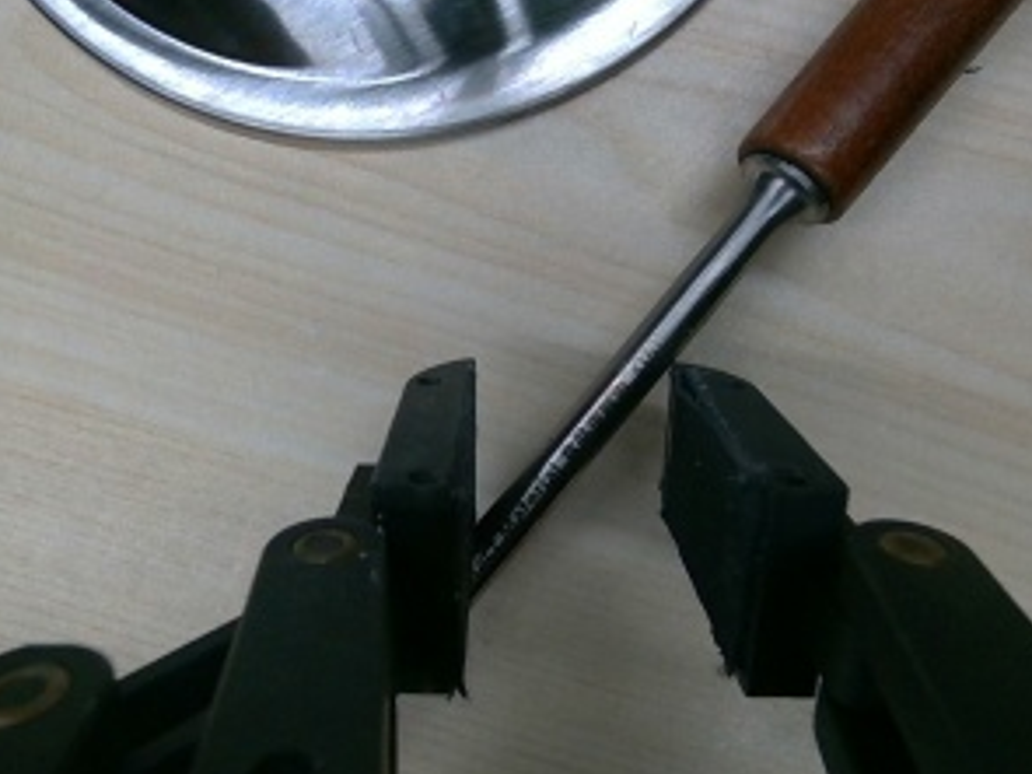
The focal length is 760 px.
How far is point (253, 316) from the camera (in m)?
0.12
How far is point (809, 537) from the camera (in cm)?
7.2
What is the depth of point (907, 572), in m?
0.07
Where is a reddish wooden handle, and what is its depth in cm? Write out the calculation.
Position in the image: (918, 29)
Edges: (846, 17), (940, 95)
Size in the image = sqrt((940 - 846)^2 + (95 - 17)^2) = 122 px
True size ≈ 1.7 cm
Distance from the camera = focal length * true size / size in the image = 760 * 1.7 / 122 = 10.6 cm
